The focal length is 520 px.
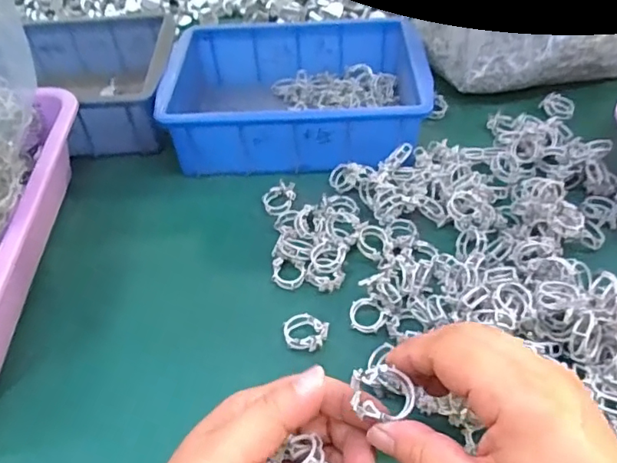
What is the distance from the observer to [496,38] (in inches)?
20.98

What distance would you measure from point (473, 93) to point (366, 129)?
0.160 metres

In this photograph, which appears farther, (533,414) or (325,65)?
(325,65)

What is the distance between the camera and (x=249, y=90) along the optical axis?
23.84 inches

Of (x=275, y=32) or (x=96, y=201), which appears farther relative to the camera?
(x=275, y=32)

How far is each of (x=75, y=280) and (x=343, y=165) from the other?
0.245m

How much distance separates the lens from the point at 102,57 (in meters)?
0.609

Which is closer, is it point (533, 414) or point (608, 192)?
point (533, 414)

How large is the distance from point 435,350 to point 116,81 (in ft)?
1.739

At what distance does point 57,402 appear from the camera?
0.346 m

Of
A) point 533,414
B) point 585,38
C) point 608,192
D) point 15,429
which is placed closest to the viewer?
point 533,414

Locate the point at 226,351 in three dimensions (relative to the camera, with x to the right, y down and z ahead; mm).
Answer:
(-58, 85, 371)

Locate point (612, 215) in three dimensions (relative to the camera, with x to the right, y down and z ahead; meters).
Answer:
(0.248, -0.013, 0.425)

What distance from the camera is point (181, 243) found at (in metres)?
0.450

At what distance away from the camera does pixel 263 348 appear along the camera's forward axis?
1.214ft

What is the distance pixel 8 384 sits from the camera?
1.177ft

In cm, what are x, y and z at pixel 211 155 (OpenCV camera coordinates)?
(-8.9, -7.0, 48.1)

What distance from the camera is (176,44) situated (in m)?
0.535

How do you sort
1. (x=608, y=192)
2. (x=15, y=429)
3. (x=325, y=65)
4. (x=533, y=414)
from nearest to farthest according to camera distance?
(x=533, y=414), (x=15, y=429), (x=608, y=192), (x=325, y=65)

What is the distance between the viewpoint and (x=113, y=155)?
0.526 m

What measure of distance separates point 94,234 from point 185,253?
3.37 inches

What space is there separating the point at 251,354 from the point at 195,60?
1.156 feet

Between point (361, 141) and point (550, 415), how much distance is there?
0.322 metres
